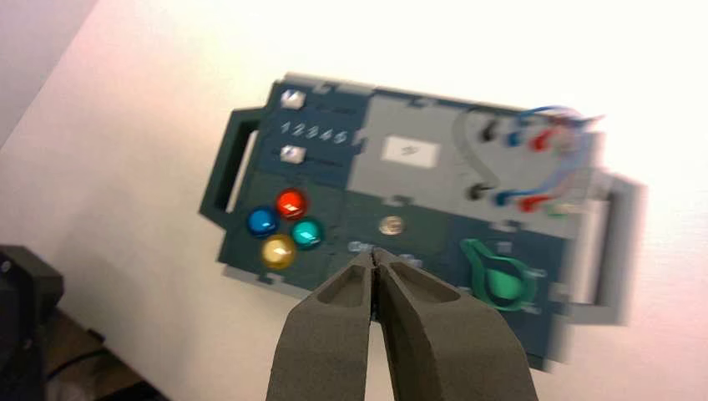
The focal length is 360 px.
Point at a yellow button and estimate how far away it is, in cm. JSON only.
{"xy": [277, 251], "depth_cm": 33.5}
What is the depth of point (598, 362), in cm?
34.9
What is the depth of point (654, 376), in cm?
33.8
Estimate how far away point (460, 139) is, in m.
0.334
